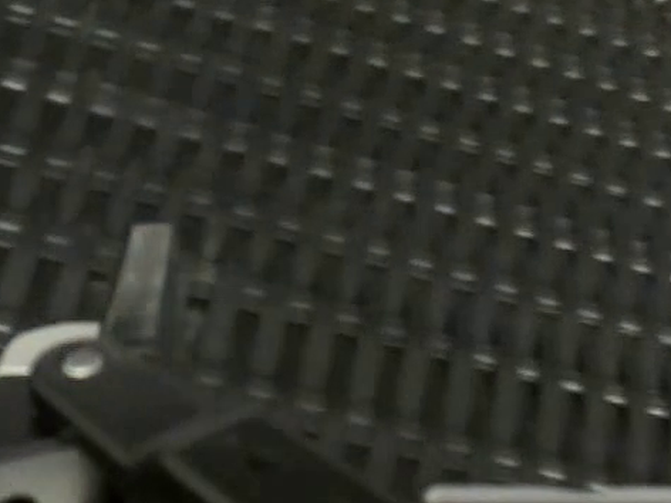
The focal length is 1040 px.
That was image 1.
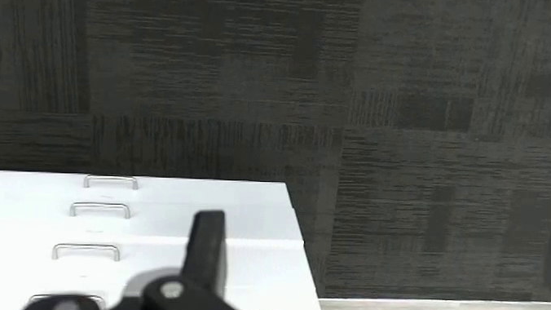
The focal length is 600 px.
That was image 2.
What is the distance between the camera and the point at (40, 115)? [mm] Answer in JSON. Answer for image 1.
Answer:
{"answer_mm": 264}
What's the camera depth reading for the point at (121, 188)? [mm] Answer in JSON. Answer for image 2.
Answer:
{"answer_mm": 1317}
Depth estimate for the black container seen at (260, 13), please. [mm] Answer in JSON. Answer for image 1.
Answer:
{"answer_mm": 313}
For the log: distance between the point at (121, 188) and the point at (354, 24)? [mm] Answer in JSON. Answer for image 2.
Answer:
{"answer_mm": 660}
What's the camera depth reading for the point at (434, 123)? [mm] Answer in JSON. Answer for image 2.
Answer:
{"answer_mm": 1539}
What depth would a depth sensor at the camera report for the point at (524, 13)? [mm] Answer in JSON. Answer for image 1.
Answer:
{"answer_mm": 357}
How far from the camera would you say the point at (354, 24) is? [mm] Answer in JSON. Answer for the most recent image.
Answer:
{"answer_mm": 1424}
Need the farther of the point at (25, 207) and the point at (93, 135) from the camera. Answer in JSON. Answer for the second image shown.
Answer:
{"answer": "point at (93, 135)"}
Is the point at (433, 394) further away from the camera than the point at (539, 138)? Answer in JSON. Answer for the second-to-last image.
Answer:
{"answer": false}
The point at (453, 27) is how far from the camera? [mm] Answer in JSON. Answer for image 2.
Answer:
{"answer_mm": 1453}
